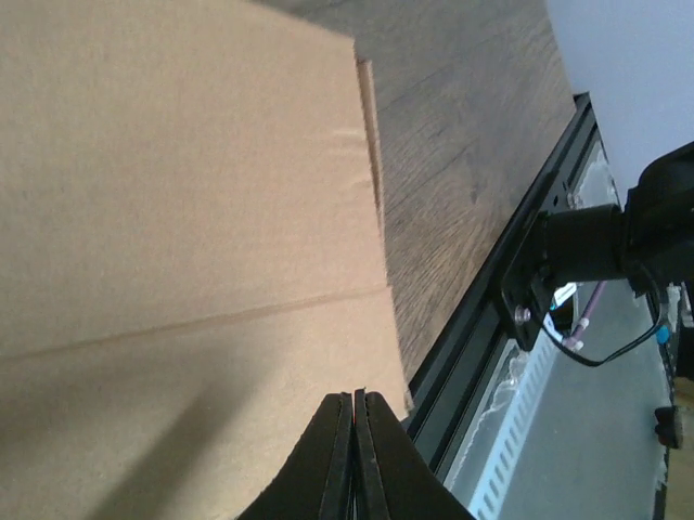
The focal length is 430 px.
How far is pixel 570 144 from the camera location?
0.494 m

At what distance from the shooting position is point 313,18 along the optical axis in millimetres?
219

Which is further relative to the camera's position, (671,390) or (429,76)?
(671,390)

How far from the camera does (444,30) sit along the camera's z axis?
315mm

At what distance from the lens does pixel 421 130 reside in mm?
280

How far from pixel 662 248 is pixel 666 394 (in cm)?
59.0

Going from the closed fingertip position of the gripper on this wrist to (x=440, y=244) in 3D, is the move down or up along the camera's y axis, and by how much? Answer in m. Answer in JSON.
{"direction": "up", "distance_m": 0.048}

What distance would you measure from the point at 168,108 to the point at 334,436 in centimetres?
12.0

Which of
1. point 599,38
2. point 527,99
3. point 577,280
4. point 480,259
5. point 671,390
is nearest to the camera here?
point 480,259

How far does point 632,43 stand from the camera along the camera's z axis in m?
0.510

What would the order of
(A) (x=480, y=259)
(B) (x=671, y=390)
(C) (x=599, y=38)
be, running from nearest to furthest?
1. (A) (x=480, y=259)
2. (C) (x=599, y=38)
3. (B) (x=671, y=390)

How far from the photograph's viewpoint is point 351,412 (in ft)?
0.272

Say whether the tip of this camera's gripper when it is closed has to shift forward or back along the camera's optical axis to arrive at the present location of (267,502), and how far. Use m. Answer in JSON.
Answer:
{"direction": "back", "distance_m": 0.041}

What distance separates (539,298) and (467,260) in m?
0.083

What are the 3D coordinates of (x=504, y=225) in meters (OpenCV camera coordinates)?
(0.128, -0.032, 0.354)

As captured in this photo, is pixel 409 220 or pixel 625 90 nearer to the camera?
pixel 409 220

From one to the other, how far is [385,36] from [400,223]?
119 mm

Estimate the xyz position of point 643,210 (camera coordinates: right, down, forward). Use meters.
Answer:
(0.207, -0.038, 0.298)

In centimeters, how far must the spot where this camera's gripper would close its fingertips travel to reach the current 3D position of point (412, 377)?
16.0

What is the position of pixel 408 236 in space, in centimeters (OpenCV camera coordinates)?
(3.4, -1.6, 25.8)

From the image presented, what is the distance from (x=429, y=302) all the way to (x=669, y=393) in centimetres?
71.9

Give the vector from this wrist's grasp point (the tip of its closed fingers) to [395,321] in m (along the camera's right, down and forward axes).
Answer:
(0.024, -0.002, 0.144)

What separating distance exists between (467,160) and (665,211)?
13.5 centimetres

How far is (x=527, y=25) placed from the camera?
440mm

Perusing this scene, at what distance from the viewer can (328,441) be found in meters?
0.070

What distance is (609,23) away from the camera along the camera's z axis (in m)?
0.509
